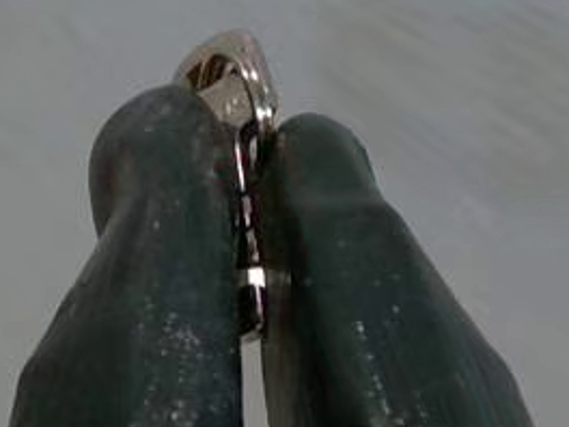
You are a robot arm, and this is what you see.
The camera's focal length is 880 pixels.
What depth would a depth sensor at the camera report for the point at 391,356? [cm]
6.5
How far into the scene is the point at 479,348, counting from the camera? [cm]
6.9
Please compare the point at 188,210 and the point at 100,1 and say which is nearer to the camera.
point at 188,210
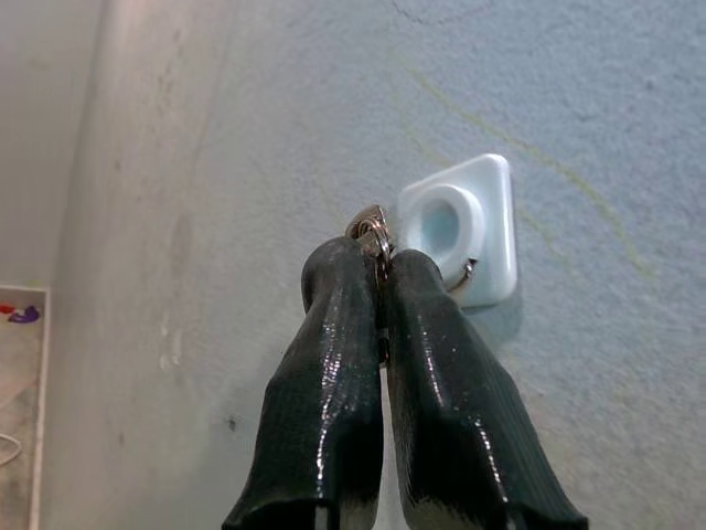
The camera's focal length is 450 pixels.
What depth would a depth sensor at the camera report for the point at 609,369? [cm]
9.4
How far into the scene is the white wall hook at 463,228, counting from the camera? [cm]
12.1
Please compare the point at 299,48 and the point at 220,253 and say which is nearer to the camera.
point at 299,48
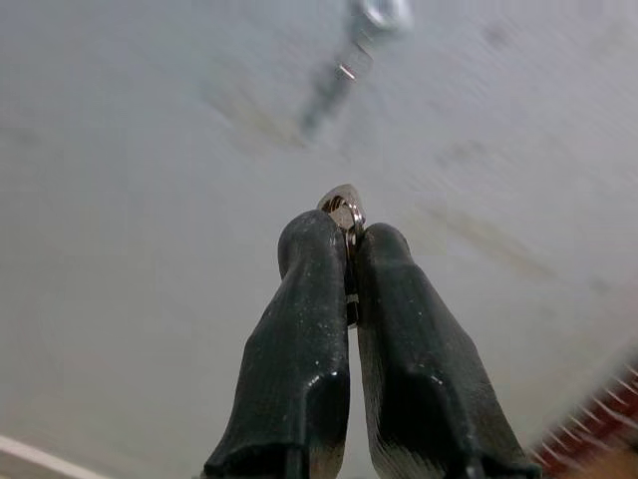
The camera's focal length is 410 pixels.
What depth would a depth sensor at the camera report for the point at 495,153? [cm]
42.6
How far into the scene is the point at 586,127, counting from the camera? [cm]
40.8
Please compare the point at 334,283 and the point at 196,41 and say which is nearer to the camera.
point at 334,283
